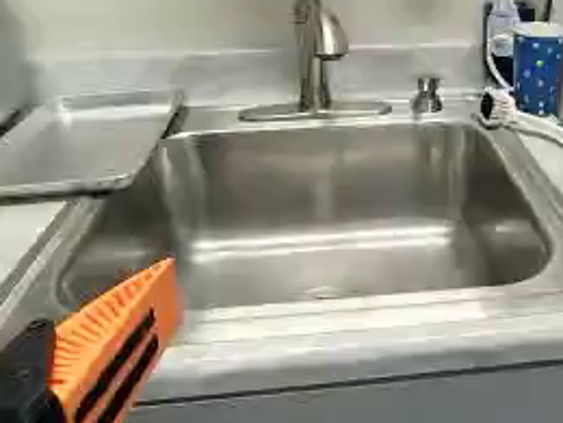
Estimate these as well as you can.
Estimate how far from the lens the tray near x=74, y=148 is.
(1) 33 inches
(2) 22 inches
1
For my depth test, please say which of the sink near x=315, y=181 and the patterned cup near x=540, y=66 is the farther object.
(1) the sink
(2) the patterned cup
1
How far are the sink near x=315, y=181 and the patterned cup near x=540, y=66 from each other?
(1) 8 inches
(2) 16 inches
2
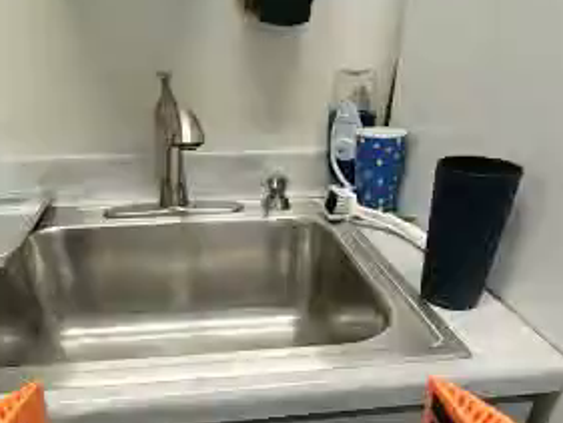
Estimate how far from the lens the tall dark cup near x=473, y=231 is.
(1) 7 inches
(2) 4 inches
(3) 12 inches
(4) 22 inches
4
For my depth test, please say which of the steel sink near x=193, y=305 and the spot at x=37, y=397 is the farther object.
(1) the steel sink near x=193, y=305
(2) the spot at x=37, y=397
1
How far are the steel sink near x=193, y=305 and the smaller blue patterned cup near x=379, y=161 from each other?
(1) 8 inches
(2) 33 inches
(3) 17 inches
(4) 4 inches
3
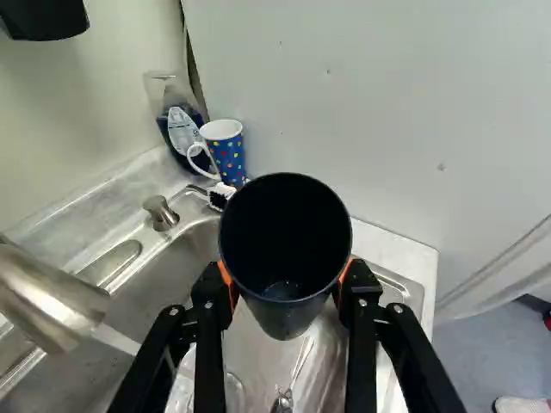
Estimate how far from the lens the spot at x=384, y=210 is.
(1) 9 inches
(2) 16 inches
2
For my depth test, please say which of the bottle near x=178, y=129 and the faucet near x=52, y=296 is the farther object.
(1) the bottle
(2) the faucet
1
How far are the faucet near x=52, y=296 and the spot at x=297, y=120 from each other?
(1) 9 inches
(2) 43 inches
(3) 15 inches
(4) 26 inches
3
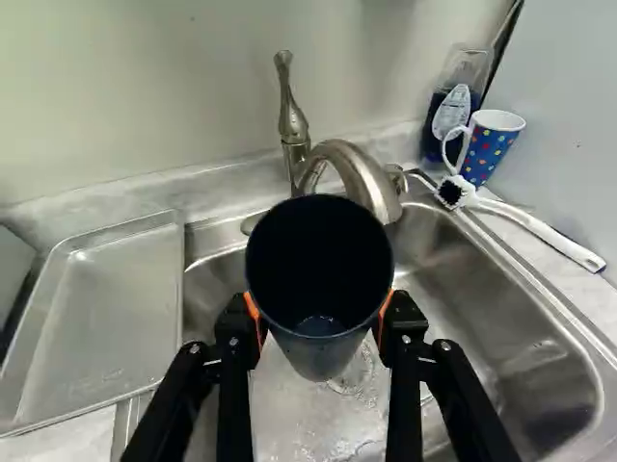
Estimate how far from the lens the white brush near x=540, y=232 is.
(1) 29 inches
(2) 16 inches
2
For my depth test, please say which of the curved tap near x=362, y=177 and the upright blue spotty mug near x=492, y=144 is the farther object.
(1) the curved tap
(2) the upright blue spotty mug
2
How far are the shallow metal tray near x=111, y=319 and the upright blue spotty mug near x=492, y=144 from each other?
(1) 18 inches
(2) 27 inches
2
